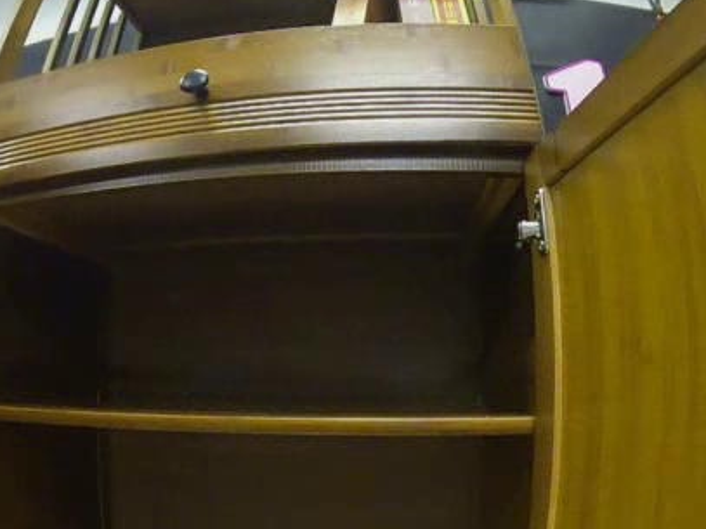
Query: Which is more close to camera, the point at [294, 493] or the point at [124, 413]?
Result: the point at [124, 413]
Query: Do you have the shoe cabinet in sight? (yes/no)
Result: yes
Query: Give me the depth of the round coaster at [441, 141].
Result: not in the image
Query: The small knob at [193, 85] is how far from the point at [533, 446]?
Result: 45.3 cm
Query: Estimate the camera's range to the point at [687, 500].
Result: 19.6 cm
